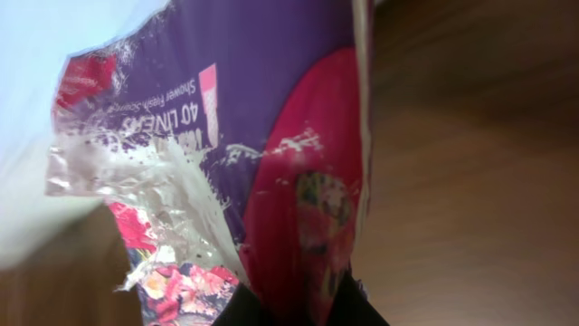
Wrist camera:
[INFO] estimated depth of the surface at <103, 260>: 485 mm
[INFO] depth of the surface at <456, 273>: 202 mm
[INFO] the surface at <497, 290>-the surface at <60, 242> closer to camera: the surface at <497, 290>
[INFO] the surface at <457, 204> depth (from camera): 206 mm
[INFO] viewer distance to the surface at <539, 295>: 177 mm
